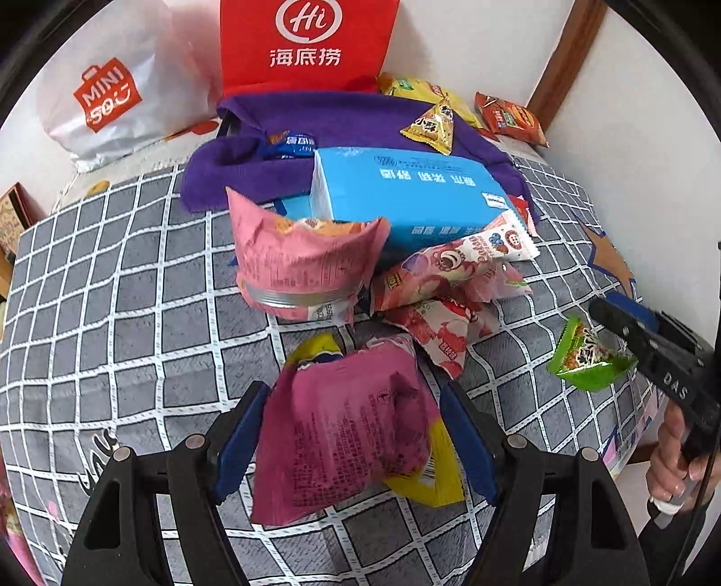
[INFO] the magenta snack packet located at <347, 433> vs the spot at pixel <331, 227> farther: spot at pixel <331, 227>
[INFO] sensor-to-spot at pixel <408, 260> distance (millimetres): 170
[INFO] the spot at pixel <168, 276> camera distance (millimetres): 173
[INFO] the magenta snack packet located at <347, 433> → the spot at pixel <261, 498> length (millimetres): 41
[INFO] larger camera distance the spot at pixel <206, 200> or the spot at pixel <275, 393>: spot at pixel <206, 200>
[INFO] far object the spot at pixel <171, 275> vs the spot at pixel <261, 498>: spot at pixel <171, 275>
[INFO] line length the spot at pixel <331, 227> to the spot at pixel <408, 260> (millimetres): 60
